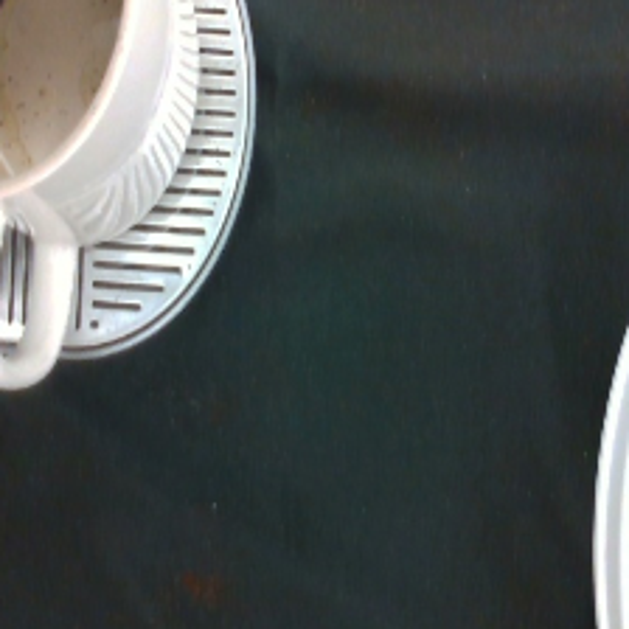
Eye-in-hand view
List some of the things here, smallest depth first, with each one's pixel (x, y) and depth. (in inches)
- white ceramic mug: [99, 96]; 8.1 in
- round metal drip tray: [127, 287]; 11.5 in

